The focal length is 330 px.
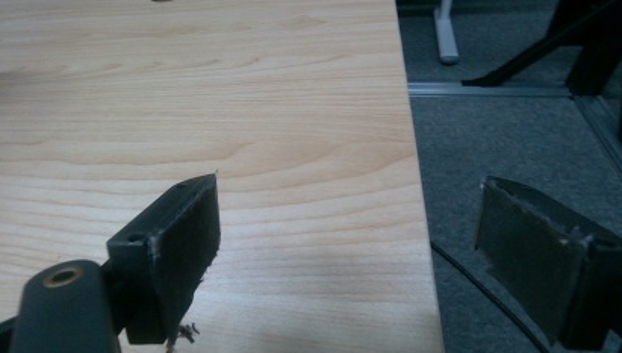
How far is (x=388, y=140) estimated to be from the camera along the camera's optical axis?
0.607ft

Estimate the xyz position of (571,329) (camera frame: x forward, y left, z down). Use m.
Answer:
(0.064, -0.052, 0.030)

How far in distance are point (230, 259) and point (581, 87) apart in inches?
53.65

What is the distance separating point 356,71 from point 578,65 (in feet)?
4.026

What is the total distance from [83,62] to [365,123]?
0.256 metres

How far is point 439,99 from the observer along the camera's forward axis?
1172 millimetres

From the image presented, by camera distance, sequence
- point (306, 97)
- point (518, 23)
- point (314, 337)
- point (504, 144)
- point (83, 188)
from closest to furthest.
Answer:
point (314, 337), point (83, 188), point (306, 97), point (504, 144), point (518, 23)

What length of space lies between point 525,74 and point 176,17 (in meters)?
1.291

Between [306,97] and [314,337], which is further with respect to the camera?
[306,97]

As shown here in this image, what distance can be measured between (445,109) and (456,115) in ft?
0.145

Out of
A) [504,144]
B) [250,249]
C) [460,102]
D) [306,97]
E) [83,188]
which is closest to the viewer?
[250,249]

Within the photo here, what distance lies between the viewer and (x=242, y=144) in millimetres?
195

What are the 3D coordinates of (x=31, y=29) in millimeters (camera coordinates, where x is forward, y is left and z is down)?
(353, 298, -157)

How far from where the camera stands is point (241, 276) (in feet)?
0.456

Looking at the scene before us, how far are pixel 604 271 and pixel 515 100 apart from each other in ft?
4.194

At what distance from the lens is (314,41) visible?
271 millimetres

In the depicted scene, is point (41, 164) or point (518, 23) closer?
point (41, 164)

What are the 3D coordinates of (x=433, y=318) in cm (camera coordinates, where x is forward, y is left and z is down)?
(11.9, -4.5, 5.2)

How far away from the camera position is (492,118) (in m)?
1.076

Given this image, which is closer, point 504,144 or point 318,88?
point 318,88

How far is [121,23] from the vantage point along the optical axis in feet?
1.115

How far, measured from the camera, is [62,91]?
0.255 meters

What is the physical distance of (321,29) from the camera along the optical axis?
0.286 metres
